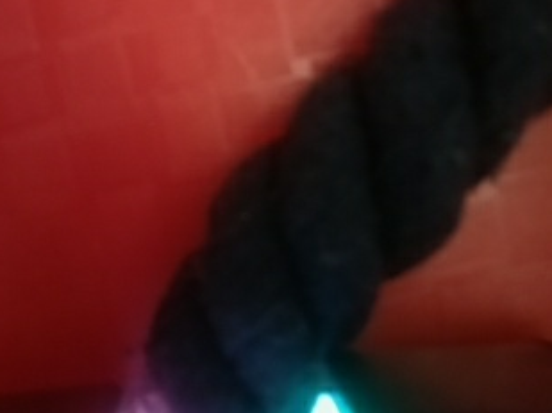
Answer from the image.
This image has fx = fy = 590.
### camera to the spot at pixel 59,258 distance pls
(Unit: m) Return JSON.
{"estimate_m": 0.068}

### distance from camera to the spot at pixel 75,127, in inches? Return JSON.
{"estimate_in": 2.6}

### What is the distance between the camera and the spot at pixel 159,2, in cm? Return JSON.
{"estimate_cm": 6.7}

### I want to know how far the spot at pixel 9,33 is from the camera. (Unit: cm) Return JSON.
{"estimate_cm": 6.5}

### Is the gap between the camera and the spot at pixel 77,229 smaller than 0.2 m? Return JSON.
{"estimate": true}

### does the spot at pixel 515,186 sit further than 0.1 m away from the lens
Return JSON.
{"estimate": false}

